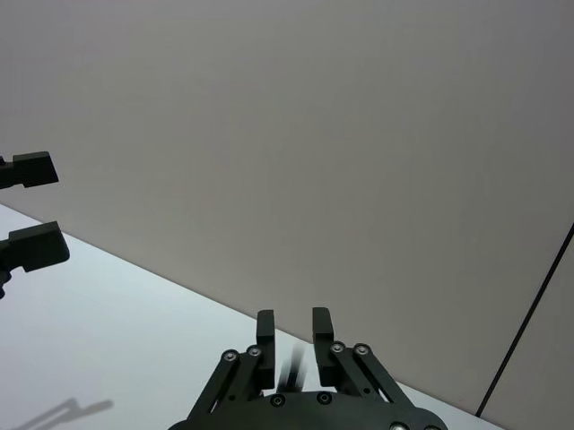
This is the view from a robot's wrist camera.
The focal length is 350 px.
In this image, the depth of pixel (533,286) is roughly 0.32 meters.
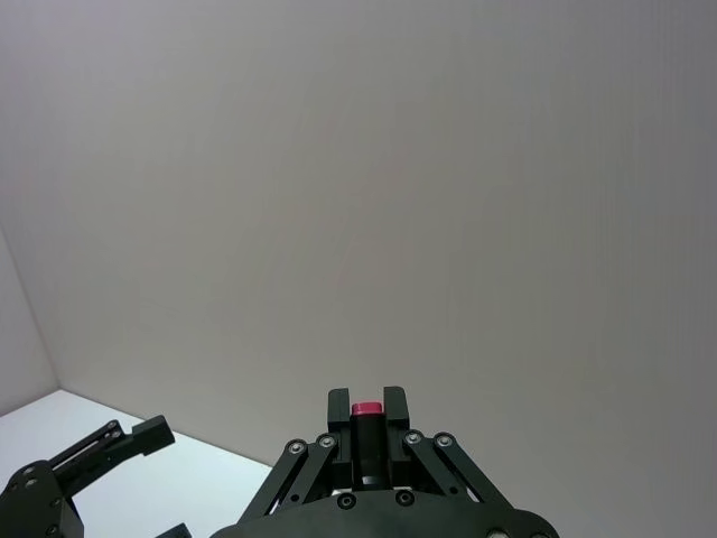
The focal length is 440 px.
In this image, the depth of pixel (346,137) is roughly 0.34 meters.
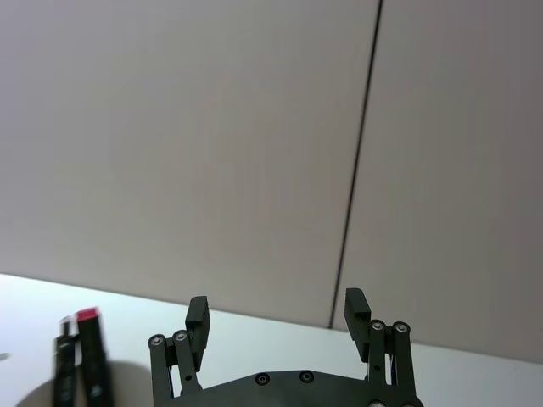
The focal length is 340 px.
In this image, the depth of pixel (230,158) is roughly 0.37 meters.
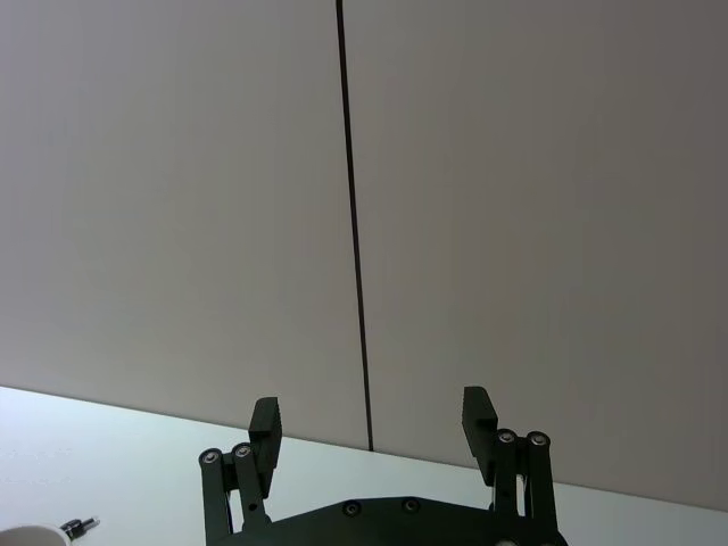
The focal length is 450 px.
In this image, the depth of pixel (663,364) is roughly 0.32 meters.
